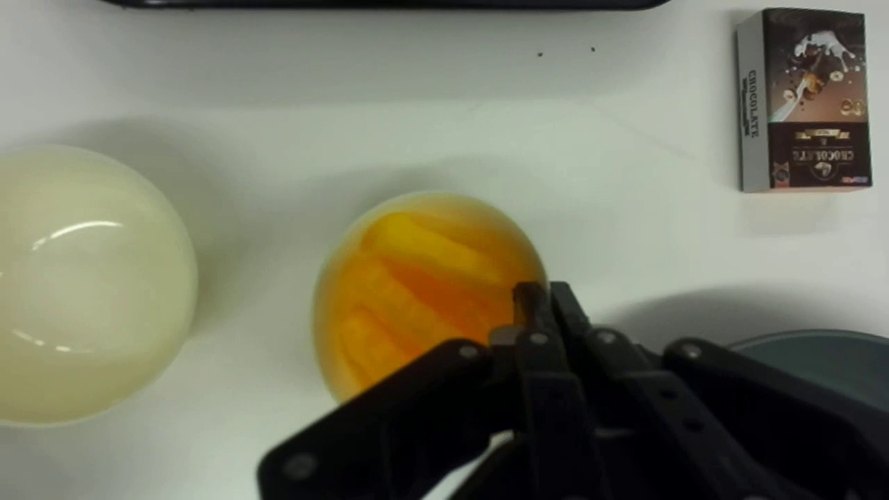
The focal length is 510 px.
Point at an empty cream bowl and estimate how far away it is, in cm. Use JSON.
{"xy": [89, 298], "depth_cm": 17.3}
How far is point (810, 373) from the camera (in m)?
0.223
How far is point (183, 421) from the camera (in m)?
0.194
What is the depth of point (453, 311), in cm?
15.7
